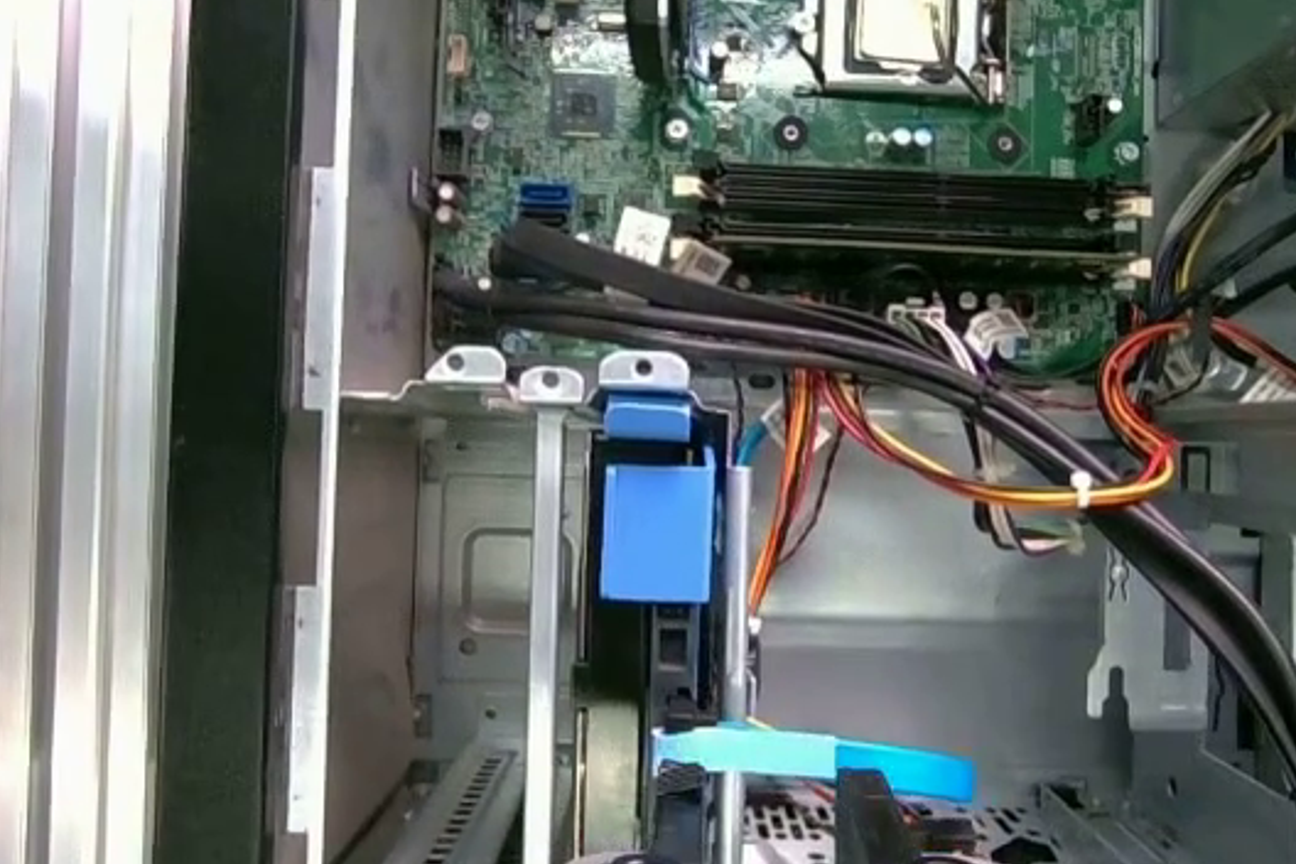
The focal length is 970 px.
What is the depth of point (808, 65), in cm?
33.5
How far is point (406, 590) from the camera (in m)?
0.325
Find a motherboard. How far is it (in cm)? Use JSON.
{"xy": [791, 57], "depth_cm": 33.5}
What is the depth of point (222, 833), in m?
0.167
